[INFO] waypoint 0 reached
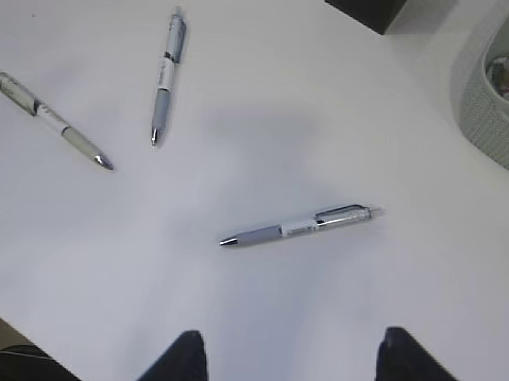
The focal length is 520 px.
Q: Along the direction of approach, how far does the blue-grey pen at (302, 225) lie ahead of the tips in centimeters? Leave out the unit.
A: 32.2
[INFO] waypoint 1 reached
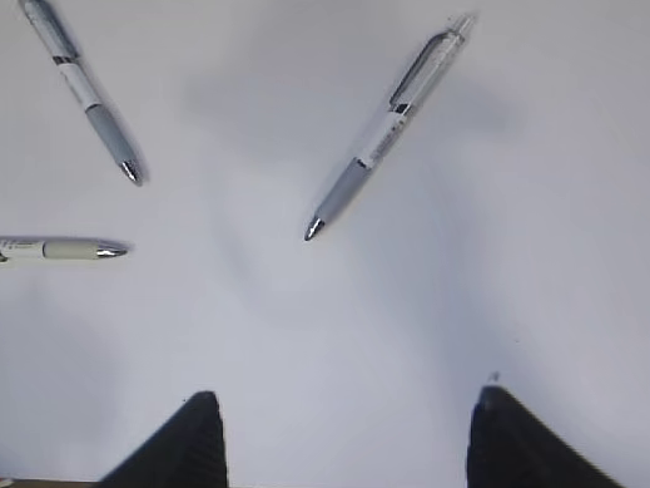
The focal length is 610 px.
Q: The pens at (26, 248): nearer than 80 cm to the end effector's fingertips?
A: yes
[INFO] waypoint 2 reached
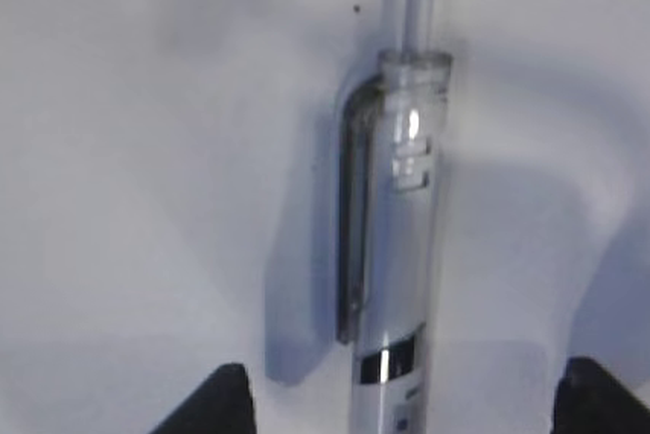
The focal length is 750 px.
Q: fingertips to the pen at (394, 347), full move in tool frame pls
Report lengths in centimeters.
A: left 0.0 / up 0.8 / back 0.2
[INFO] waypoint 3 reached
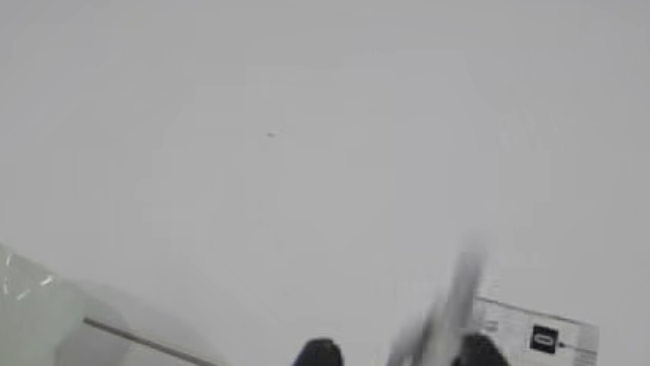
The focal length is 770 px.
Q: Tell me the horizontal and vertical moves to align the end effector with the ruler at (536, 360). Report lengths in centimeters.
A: right 2.9 / down 2.1
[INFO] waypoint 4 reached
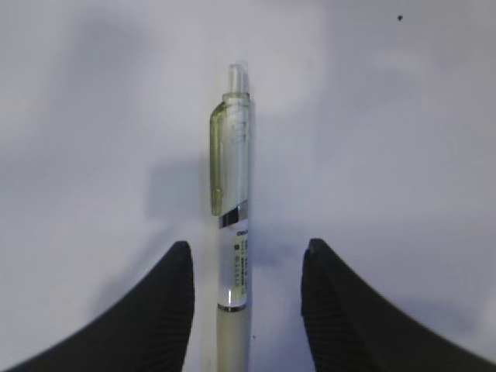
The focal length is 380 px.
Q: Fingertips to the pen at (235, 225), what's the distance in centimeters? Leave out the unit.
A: 2.8
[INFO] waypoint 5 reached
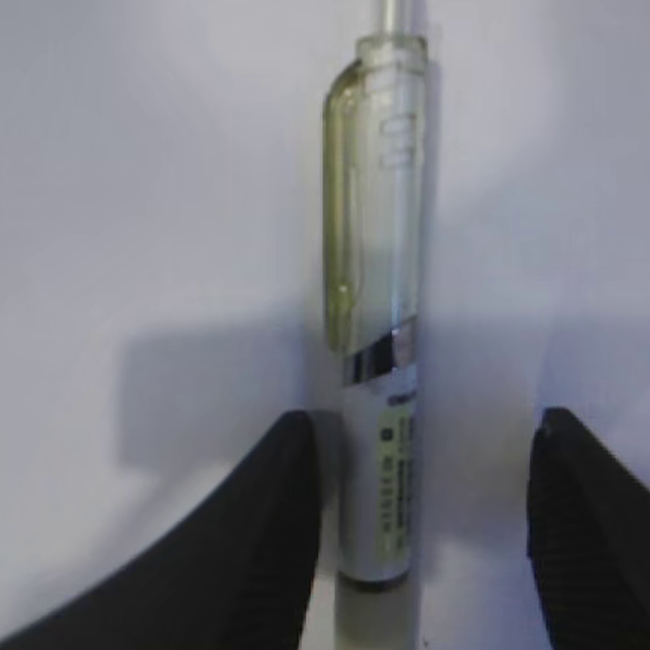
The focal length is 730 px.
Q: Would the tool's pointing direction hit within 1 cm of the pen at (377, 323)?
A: no
